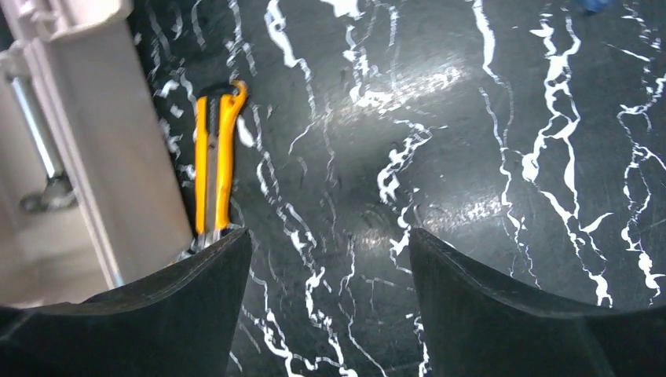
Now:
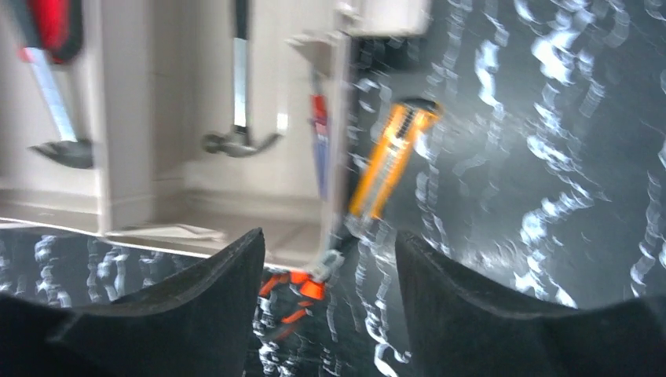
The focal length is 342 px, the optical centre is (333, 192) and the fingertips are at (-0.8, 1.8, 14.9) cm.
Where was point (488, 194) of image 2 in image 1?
[328, 162]
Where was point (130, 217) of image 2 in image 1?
out of view
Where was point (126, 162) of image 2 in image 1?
out of view
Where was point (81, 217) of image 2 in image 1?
out of view
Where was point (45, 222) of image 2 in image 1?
out of view
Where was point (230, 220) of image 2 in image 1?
[92, 277]
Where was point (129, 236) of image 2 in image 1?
out of view
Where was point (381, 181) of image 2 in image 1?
[213, 185]
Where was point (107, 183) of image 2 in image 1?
out of view
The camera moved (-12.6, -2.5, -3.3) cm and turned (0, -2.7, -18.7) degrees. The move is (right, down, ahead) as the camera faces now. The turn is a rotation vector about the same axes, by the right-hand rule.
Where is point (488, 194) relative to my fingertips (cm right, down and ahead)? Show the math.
In image 1: (328, 162)
Lens distortion: small
Without the rotation = (328, 162) rotated by (0, 2.7, 18.7) degrees = (354, 165)
Shift in x = 354 - 488 = -134 px
Pixels from centre = 354 - 333 = 21 px
Depth = (focal length * move right - pixels from centre * move ahead) / shift = (342 * (-12.6) - 21 * (-3.3)) / (-134) = (-4309.2 - (-69.3)) / (-134) = -4239.9 / (-134) = 31.6 cm
Right of the camera = (x - centre x) * depth / focal length = (488 - 333) * 31.6 / 342 = 14.3 cm
Down from the camera = (y - centre y) * depth / focal length = (194 - 192) * 31.6 / 342 = 0.2 cm
Offset = (right, down, depth) - fingertips = (14.3, 0.2, 31.6) - (-0.8, 1.8, 14.9) = (15.1, -1.6, 16.7) cm
Between the fingers? no
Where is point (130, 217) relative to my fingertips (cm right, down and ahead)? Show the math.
In image 1: out of view, so can't triangulate
Depth: about 24.2 cm
Right of the camera: about -14.5 cm
Down from the camera: about 1.9 cm
Offset = (right, down, depth) - fingertips = (-14.5, 1.9, 24.2) - (-0.8, 1.8, 14.9) = (-13.7, 0.1, 9.3) cm
Between the fingers? no
